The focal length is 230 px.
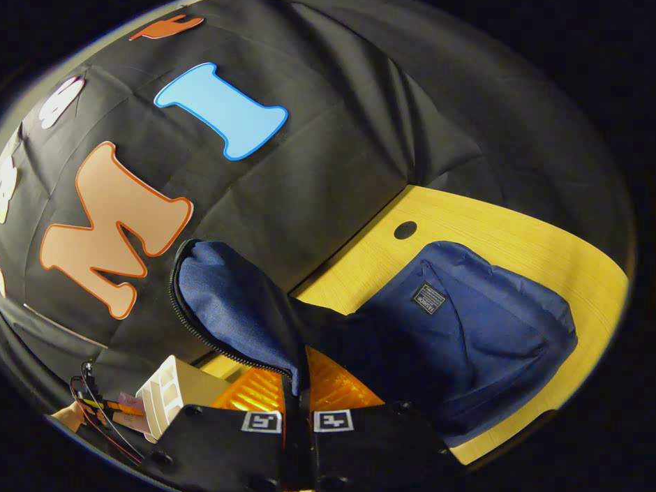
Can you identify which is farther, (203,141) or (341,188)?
(341,188)

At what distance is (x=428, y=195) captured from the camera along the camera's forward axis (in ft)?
1.696

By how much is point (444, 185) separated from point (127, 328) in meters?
0.947

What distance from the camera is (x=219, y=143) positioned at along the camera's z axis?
0.356 metres

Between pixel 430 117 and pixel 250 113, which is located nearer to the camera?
pixel 250 113

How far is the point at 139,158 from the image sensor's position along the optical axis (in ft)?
0.947

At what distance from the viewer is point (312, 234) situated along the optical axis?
1.636 ft

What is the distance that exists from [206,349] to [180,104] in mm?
717

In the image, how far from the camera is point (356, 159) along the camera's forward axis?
47.8 cm

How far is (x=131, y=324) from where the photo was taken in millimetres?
356

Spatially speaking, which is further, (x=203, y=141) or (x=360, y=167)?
(x=360, y=167)

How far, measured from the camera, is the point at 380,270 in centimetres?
44.0

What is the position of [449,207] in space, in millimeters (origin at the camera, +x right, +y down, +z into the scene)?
(274, -98, 445)

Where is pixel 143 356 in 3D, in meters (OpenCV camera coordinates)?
(-0.507, 0.355, 0.391)

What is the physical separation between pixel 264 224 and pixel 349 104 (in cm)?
37.6

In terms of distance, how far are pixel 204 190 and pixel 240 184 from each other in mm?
73

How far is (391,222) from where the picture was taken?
0.527m
